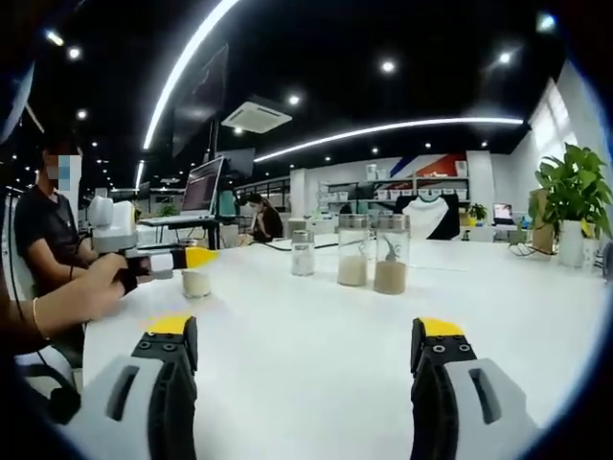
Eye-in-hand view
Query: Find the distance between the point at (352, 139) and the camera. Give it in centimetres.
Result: About 475.7 centimetres
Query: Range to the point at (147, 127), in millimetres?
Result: About 2695 millimetres
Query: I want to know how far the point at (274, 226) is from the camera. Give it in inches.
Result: About 97.5 inches
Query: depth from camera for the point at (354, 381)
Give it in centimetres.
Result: About 11.7 centimetres
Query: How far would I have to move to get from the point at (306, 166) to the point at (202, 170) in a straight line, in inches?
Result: About 206.1 inches
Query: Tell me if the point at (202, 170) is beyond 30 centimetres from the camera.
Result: Yes
